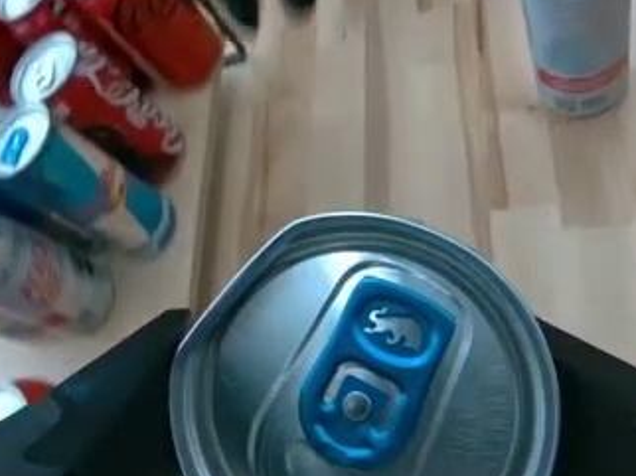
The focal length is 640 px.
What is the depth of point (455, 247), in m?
0.09
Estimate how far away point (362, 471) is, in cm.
8.1
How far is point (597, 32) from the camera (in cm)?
35.6
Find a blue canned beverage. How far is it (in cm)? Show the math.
Pixel: (40, 160)
Opposite edges: (59, 216), (104, 154)
Size in the image = √((104 − 59)² + (216 − 154)²) = 77 px
Actual size ≈ 4.8 cm
Distance from the camera = focal length × actual size / size in the image = 640 × 4.8 / 77 = 39.9 cm
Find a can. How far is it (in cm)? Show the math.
Pixel: (366, 403)
Opposite edges: (170, 396), (557, 396)
Size in the image = 557 − 170 = 387 px
Actual size ≈ 5.1 cm
Distance from the camera = focal length × actual size / size in the image = 640 × 5.1 / 387 = 8.4 cm
